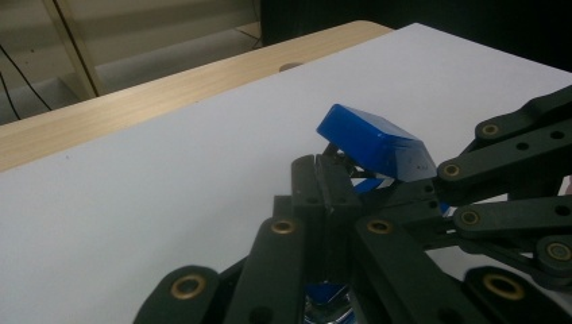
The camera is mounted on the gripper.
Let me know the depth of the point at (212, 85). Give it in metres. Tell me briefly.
I'd estimate 0.337 m.
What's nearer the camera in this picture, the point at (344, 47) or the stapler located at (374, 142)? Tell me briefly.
Pretty sure it's the stapler located at (374, 142).
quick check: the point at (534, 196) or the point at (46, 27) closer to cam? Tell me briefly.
The point at (534, 196) is nearer the lens.
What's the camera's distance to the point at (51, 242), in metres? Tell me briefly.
It's 0.164 m away.
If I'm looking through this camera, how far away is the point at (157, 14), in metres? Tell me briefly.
Depth: 1.242 m.
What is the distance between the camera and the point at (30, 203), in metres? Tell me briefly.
Somewhere near 0.181 m.
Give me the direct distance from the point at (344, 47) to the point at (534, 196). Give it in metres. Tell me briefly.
Just about 0.372 m.
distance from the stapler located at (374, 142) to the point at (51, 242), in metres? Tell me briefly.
Approximately 0.182 m.
